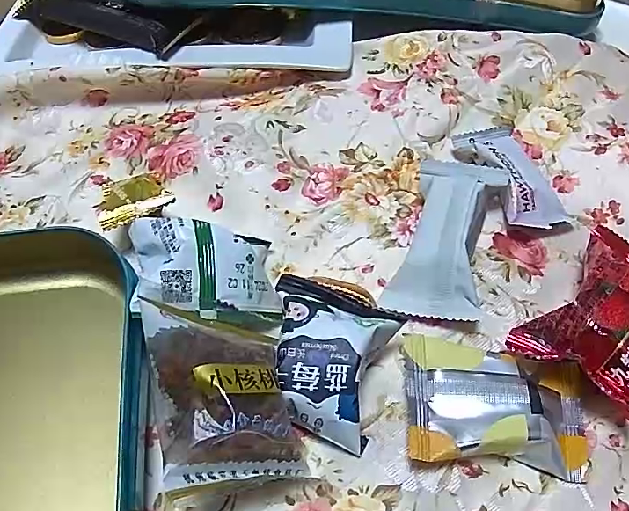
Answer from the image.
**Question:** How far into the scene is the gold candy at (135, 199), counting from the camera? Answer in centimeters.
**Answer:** 30.5

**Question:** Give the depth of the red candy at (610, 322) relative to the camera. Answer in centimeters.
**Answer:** 22.5

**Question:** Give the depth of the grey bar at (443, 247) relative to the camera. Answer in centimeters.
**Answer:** 26.0

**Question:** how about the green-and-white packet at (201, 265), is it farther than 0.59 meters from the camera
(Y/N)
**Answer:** N

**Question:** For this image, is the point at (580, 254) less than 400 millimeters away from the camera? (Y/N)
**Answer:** Y

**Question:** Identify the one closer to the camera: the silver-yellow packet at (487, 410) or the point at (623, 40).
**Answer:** silver-yellow packet at (487, 410)

